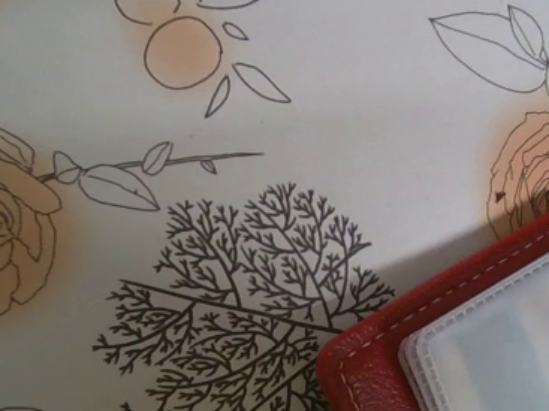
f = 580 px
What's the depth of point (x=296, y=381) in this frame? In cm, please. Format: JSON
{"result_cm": 9}
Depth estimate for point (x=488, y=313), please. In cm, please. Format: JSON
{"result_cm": 9}
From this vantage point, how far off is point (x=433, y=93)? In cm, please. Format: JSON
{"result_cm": 11}
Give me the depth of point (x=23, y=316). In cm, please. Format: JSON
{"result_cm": 9}
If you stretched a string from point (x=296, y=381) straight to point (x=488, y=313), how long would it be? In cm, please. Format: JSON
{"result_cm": 3}
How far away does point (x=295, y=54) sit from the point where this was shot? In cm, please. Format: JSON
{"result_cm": 10}
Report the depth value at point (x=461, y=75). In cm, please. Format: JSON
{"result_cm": 11}
